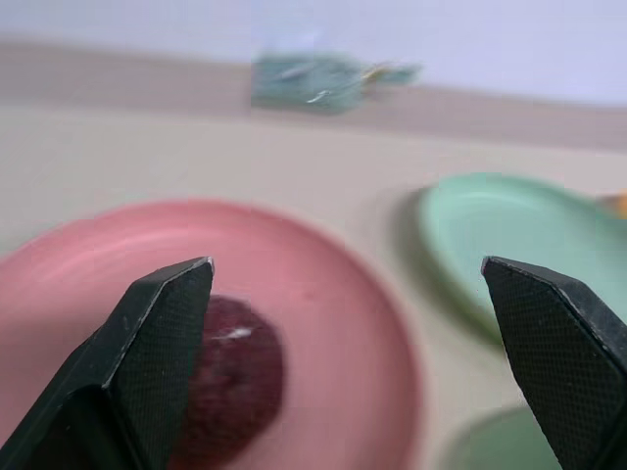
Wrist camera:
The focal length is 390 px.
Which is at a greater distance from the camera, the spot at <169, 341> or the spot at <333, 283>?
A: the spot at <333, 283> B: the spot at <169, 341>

A: the spot at <333, 283>

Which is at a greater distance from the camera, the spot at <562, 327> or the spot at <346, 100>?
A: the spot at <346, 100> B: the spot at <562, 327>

A: the spot at <346, 100>

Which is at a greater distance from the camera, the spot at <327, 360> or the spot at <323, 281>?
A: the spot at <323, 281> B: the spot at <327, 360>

A: the spot at <323, 281>

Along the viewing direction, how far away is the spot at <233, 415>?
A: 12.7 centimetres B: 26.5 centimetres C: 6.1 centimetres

A: 12.7 centimetres

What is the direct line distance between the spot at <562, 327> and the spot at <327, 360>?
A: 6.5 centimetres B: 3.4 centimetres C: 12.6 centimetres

C: 12.6 centimetres

